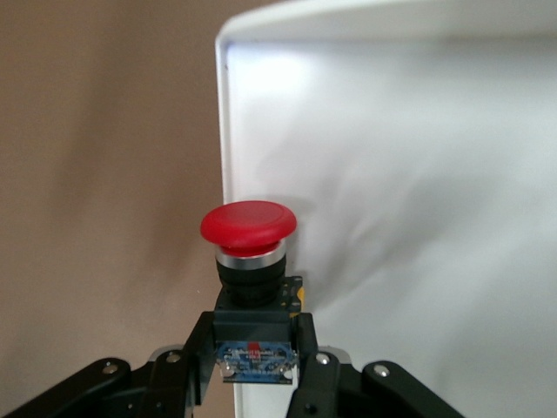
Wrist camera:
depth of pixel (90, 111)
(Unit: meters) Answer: 0.313 meters
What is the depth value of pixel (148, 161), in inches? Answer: 12.6 inches
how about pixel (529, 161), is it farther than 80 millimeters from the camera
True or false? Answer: true
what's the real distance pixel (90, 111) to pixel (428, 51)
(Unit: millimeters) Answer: 295 millimeters
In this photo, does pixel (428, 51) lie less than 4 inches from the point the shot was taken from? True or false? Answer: false
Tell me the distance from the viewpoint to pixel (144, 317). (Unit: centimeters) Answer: 38.1 centimeters
